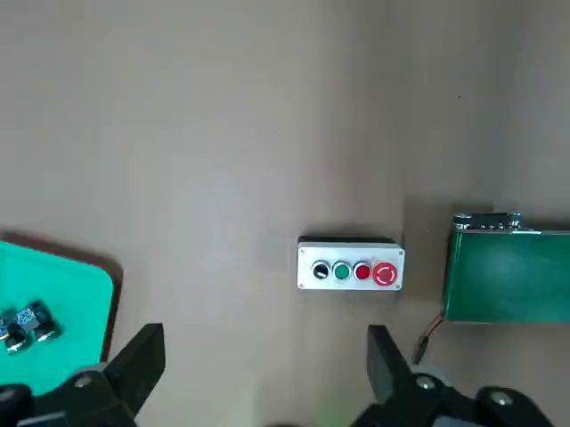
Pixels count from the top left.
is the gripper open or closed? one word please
open
I want to know how far the box near (350, 264) is from the camera. (Unit: cm) Format: JSON
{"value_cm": 55.3}
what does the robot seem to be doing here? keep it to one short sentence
it's hard to tell, but the gripper seems to be hovering over a work surface with nothing clearly being handled yet.
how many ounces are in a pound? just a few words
16 ounces
Give the 3D distance separating the surface at (68, 190) and the box near (350, 264). (Unit: cm) Format: JSON
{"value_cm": 50.4}
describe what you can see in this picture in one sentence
a plain grayish-beige surface with a small panel of push buttons, a bright green tray-like item on the left, a darker green object on the right, and black gripper fingers at the bottom.
